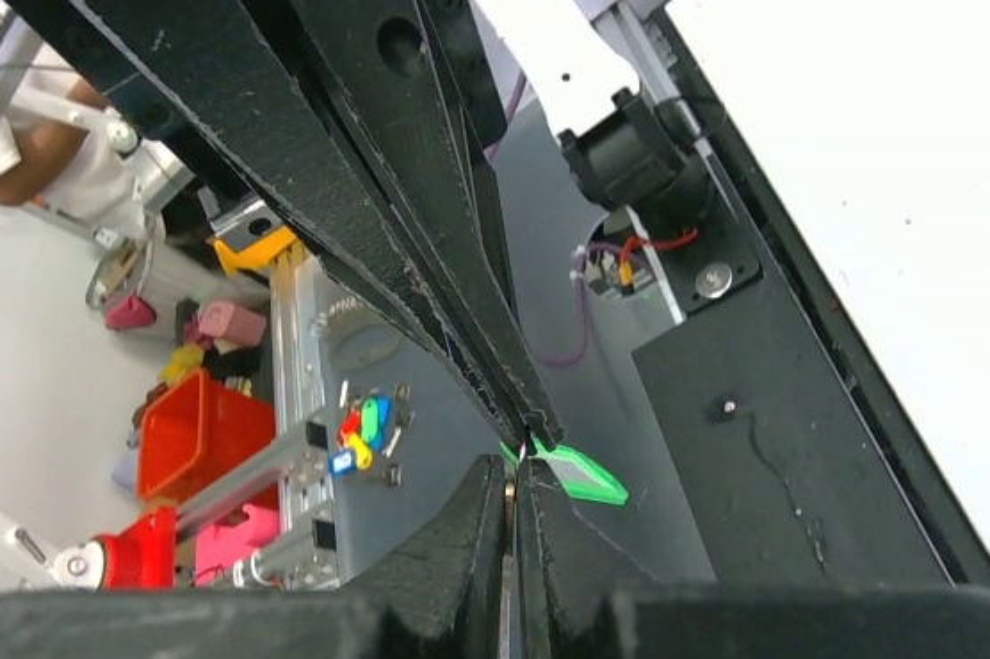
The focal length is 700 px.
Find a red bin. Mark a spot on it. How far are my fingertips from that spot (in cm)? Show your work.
Where the fingertips would meet: at (509, 467), depth ≈ 14.9 cm
Red bin: at (203, 426), depth ≈ 182.1 cm
Forward = object depth - fingertip depth = 182.1 - 14.9 = 167.2 cm
Right of the fingertips ≈ -83.0 cm
Down from the fingertips ≈ 10.6 cm
Distance = √(forward² + right² + down²) = √(167.2² + (-83.0)² + 10.6²) = 187.0 cm
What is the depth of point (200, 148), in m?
0.150
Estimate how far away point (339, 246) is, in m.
0.126
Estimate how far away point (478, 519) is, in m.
0.102
